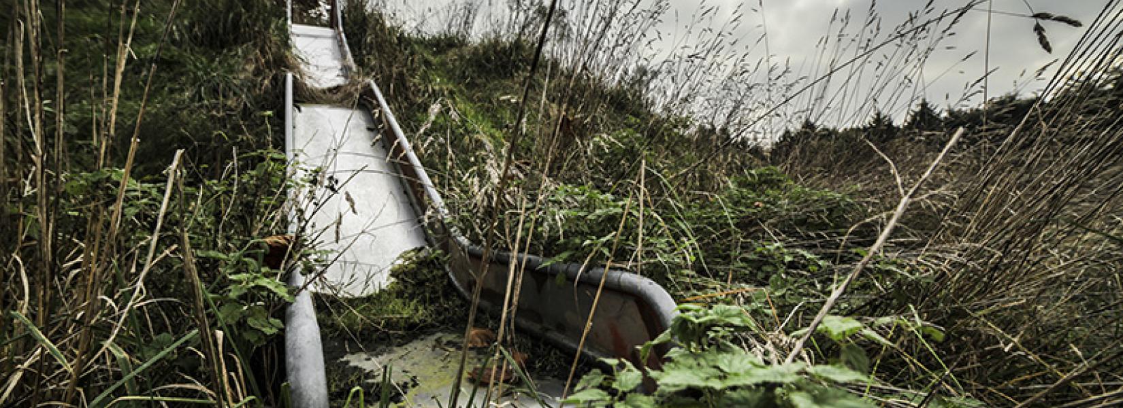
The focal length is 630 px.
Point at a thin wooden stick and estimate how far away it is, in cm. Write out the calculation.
Position in the image: (872, 251)
Endpoints: (786, 361), (962, 128)
Size in the image = √((962 - 786)² + (361 - 128)²) = 292 px
True size ≈ 65.0 cm
Distance from the camera = focal length × true size / size in the image = 630 × 65.0 / 292 = 140.2 cm
